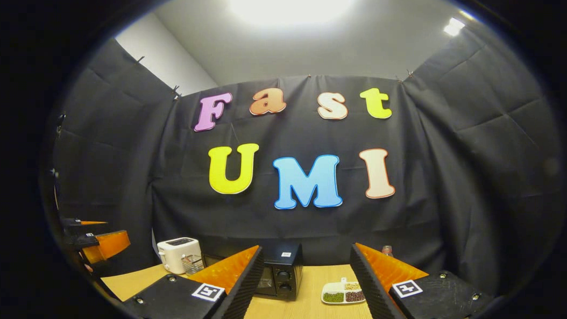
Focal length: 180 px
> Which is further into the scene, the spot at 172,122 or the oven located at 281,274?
the spot at 172,122
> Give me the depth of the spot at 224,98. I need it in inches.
about 44.0 inches
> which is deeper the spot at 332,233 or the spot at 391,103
the spot at 391,103
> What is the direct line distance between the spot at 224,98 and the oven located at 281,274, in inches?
about 47.4 inches
